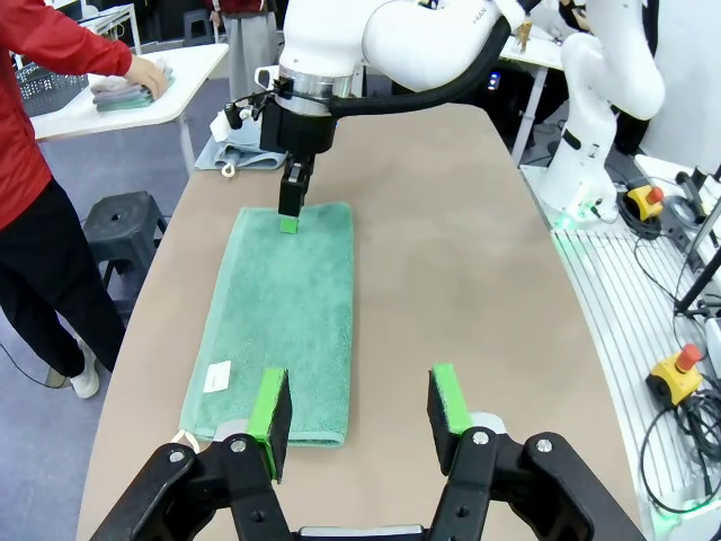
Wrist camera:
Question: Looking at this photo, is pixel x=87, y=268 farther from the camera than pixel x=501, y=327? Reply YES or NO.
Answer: YES

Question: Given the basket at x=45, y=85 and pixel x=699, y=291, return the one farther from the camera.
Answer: the basket at x=45, y=85

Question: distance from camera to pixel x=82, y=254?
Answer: 82 cm

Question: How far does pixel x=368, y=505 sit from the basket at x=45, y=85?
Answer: 134 cm

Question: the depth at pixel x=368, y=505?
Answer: 34 cm

